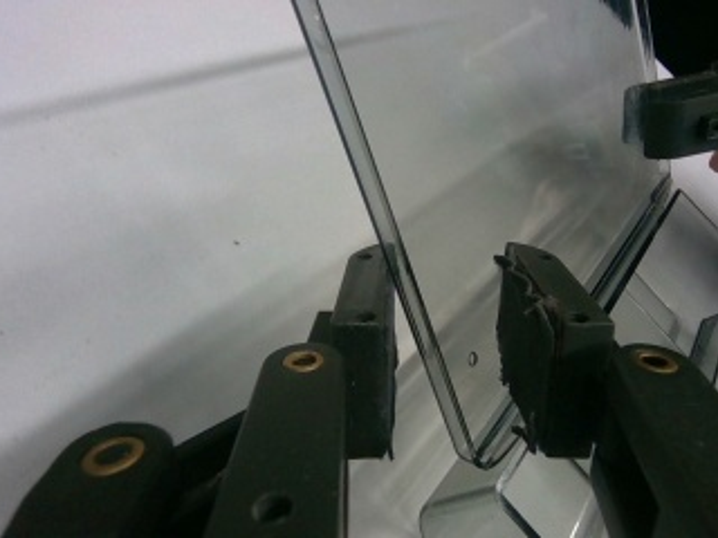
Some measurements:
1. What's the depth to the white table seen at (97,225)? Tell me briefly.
About 14.3 centimeters.
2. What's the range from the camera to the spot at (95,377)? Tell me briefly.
12.3 centimeters from the camera.
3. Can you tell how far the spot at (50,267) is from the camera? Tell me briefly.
Depth: 13.3 centimeters.
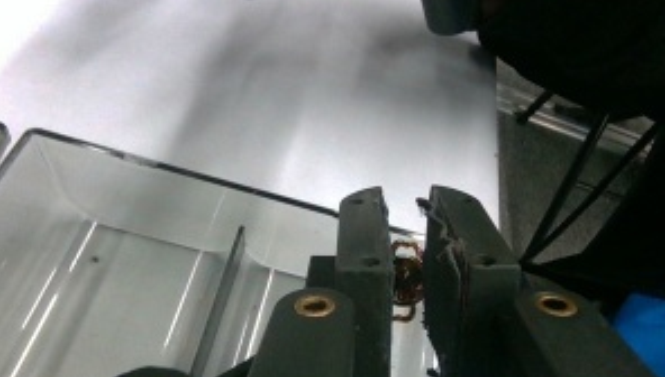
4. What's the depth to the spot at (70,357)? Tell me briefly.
About 14.7 centimeters.
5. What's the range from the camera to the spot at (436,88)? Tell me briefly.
24.9 centimeters from the camera.
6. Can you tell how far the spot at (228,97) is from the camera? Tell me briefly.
Depth: 21.7 centimeters.
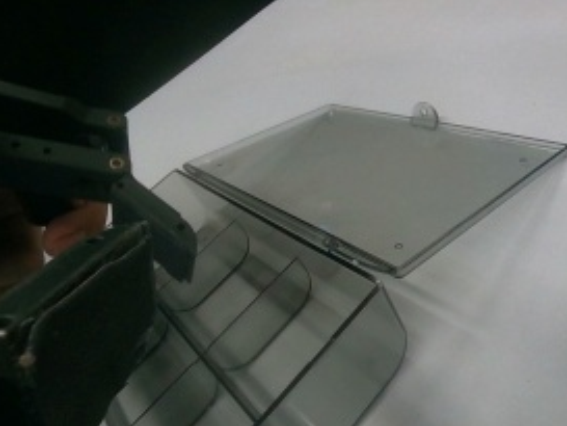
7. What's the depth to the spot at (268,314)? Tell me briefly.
About 22.3 centimeters.
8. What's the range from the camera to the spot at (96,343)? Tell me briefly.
7.2 centimeters from the camera.
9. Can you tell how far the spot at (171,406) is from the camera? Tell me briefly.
Depth: 21.2 centimeters.
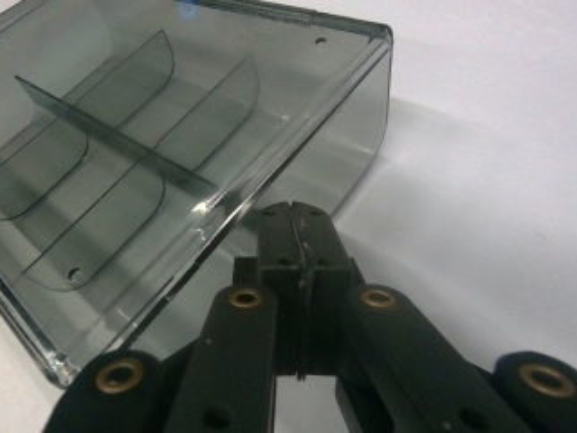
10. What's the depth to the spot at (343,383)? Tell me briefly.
About 7.6 centimeters.
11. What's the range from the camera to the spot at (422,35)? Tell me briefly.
19.8 centimeters from the camera.
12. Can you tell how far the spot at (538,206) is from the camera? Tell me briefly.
Depth: 13.9 centimeters.
